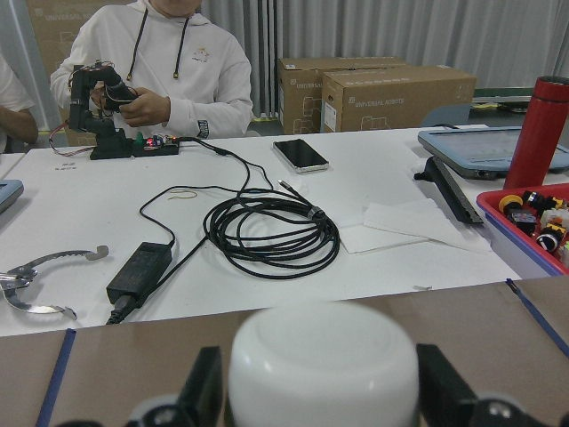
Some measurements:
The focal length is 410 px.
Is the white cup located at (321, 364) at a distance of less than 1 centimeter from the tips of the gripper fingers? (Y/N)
N
